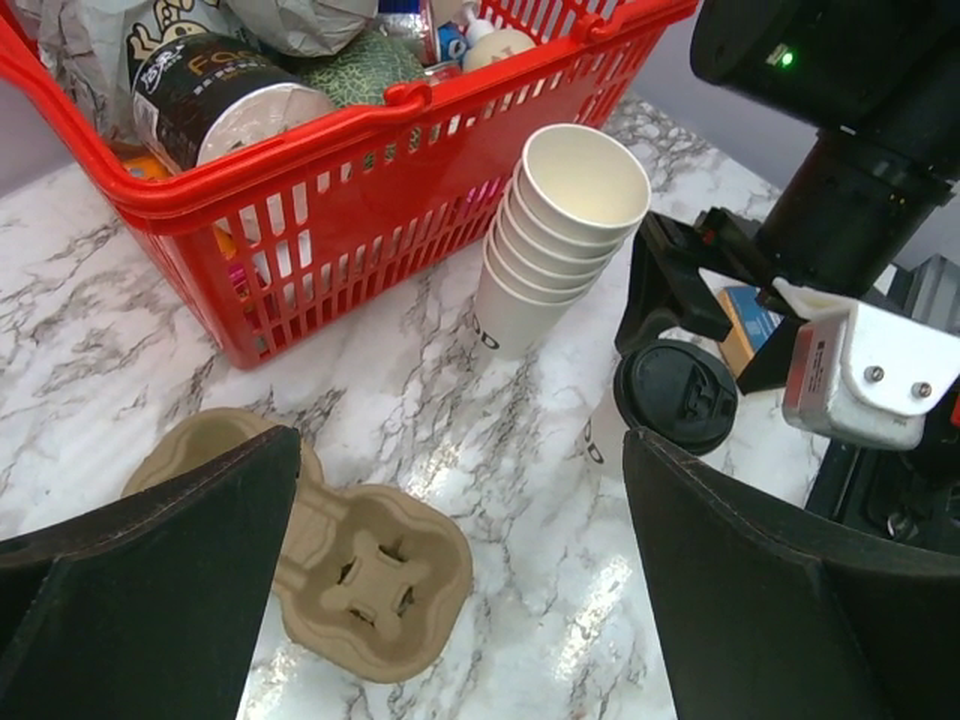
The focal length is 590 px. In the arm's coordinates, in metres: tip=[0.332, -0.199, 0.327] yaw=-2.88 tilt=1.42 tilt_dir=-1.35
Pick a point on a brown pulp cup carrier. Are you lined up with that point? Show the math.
Brown pulp cup carrier: at (375, 569)
Spot straight below the gripper: (387, 611)
Error right in the image ~ -0.010 m
Error up in the image ~ 0.027 m
Image right, in the arm's axes = (cos(yaw), sin(yaw)) = (cos(-2.88), sin(-2.88)) = (-0.966, -0.259)
Image up, in the arm's axes = (-sin(yaw), cos(yaw)) = (0.259, -0.966)
Move = error right * image right + error up * image up = -0.010 * (-0.966, -0.259) + 0.027 * (0.259, -0.966) = (0.017, -0.023) m
New position = tip + move = (0.332, -0.199) + (0.017, -0.023) = (0.349, -0.222) m
Length of the move = sqrt(0.017**2 + (-0.023)**2) = 0.029 m
Lined up (within 0.02 m)? 0.029 >= 0.02, so no
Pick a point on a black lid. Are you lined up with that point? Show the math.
Black lid: at (675, 390)
Spot straight below the gripper: (387, 611)
Error right in the image ~ 0.182 m
Error up in the image ~ 0.135 m
Image right, in the arm's axes = (cos(yaw), sin(yaw)) = (cos(-2.88), sin(-2.88)) = (-0.966, -0.259)
Image up, in the arm's axes = (-sin(yaw), cos(yaw)) = (0.259, -0.966)
Move = error right * image right + error up * image up = 0.182 * (-0.966, -0.259) + 0.135 * (0.259, -0.966) = (-0.141, -0.178) m
New position = tip + move = (0.332, -0.199) + (-0.141, -0.178) = (0.191, -0.377) m
Length of the move = sqrt((-0.141)**2 + (-0.178)**2) = 0.227 m
Lined up (within 0.02 m)? 0.227 >= 0.02, so no
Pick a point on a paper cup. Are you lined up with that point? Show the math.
Paper cup: at (585, 186)
Spot straight below the gripper: (387, 611)
Error right in the image ~ 0.110 m
Error up in the image ~ 0.263 m
Image right, in the arm's axes = (cos(yaw), sin(yaw)) = (cos(-2.88), sin(-2.88)) = (-0.966, -0.259)
Image up, in the arm's axes = (-sin(yaw), cos(yaw)) = (0.259, -0.966)
Move = error right * image right + error up * image up = 0.110 * (-0.966, -0.259) + 0.263 * (0.259, -0.966) = (-0.038, -0.283) m
New position = tip + move = (0.332, -0.199) + (-0.038, -0.283) = (0.294, -0.482) m
Length of the move = sqrt((-0.038)**2 + (-0.283)**2) = 0.286 m
Lined up (within 0.02 m)? 0.286 >= 0.02, so no
